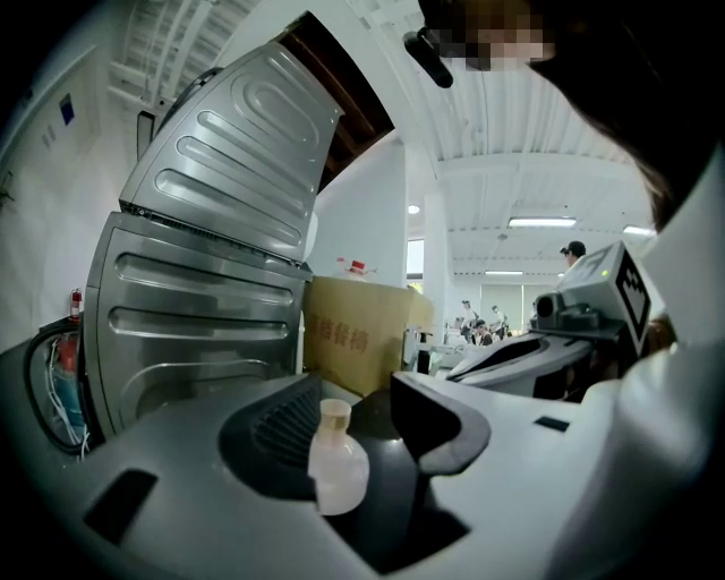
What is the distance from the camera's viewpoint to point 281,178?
40.2 cm

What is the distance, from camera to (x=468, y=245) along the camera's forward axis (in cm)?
364.7

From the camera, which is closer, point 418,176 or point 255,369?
point 255,369

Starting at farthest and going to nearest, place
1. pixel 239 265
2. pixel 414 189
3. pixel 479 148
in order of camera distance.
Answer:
pixel 414 189 > pixel 479 148 > pixel 239 265

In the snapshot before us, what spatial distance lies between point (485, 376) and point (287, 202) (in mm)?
539

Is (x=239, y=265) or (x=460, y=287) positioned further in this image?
(x=460, y=287)

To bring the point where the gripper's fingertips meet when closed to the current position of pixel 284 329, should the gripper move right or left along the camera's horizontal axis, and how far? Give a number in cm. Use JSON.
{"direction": "left", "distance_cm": 22.0}

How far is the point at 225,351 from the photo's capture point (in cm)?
30.4

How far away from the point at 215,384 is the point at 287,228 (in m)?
0.43

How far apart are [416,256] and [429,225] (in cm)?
204.2

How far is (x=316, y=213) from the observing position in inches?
65.28

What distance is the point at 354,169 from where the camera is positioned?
1538 mm

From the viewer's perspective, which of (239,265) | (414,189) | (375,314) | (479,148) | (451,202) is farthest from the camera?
(451,202)

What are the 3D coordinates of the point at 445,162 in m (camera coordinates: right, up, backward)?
(0.996, 1.510, -1.623)

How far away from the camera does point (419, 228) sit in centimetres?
312.4

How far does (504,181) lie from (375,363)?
2767 millimetres

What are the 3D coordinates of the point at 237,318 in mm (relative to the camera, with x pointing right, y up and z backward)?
(-279, -65, -332)

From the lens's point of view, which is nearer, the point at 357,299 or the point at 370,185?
the point at 357,299

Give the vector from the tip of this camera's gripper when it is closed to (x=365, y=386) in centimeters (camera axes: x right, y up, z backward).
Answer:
(0.6, -29.9, -45.9)

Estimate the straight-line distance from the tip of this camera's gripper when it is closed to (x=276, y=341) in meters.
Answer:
0.40

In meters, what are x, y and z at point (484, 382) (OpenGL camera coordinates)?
(0.073, -0.056, -0.082)

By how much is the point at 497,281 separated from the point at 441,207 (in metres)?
4.20

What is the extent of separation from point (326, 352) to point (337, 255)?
943mm

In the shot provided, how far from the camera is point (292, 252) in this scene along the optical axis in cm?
46.0

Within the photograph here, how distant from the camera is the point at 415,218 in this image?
108.61 inches

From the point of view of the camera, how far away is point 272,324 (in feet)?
1.35

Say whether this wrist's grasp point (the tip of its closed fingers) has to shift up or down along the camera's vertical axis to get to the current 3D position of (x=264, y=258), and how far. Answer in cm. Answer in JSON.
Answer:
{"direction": "up", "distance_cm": 13.0}
